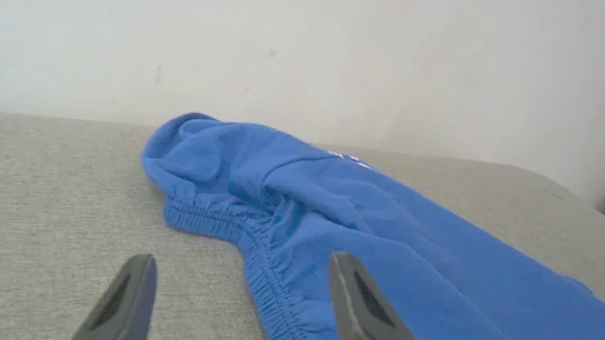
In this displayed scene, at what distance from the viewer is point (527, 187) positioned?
542 millimetres

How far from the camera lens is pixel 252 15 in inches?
19.16

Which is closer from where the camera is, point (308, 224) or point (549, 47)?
point (308, 224)

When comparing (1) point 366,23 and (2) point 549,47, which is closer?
(1) point 366,23

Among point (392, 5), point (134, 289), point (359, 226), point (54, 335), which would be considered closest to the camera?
point (134, 289)

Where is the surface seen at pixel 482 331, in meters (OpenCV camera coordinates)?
(0.082, 0.074, 0.205)

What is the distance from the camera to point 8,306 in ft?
0.572

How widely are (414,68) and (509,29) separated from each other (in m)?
0.142

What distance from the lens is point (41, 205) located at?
0.235 meters

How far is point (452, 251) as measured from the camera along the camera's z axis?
266mm

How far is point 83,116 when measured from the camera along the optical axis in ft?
1.572

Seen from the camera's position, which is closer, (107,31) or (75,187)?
(75,187)

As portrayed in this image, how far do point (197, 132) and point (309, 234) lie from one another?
0.109m

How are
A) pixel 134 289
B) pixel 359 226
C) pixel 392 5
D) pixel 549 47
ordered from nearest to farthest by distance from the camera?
1. pixel 134 289
2. pixel 359 226
3. pixel 392 5
4. pixel 549 47

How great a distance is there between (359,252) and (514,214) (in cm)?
29.7

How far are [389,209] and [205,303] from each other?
110 mm

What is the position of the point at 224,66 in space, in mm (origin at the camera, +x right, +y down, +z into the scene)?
(-88, -117, 509)

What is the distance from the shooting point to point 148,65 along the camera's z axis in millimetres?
476

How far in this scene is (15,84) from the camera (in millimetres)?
433

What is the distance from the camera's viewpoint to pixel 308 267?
21.1 cm

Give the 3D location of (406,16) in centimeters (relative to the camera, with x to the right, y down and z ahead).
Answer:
(12.2, -18.2, 55.9)

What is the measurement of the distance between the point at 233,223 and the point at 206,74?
29.8 centimetres

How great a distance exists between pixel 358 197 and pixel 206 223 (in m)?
0.087
